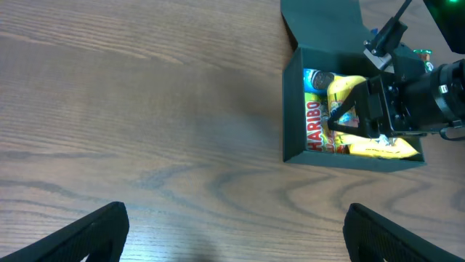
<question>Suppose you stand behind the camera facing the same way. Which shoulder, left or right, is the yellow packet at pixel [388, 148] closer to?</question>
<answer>right</answer>
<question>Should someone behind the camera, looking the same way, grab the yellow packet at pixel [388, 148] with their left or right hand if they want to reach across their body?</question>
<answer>left</answer>
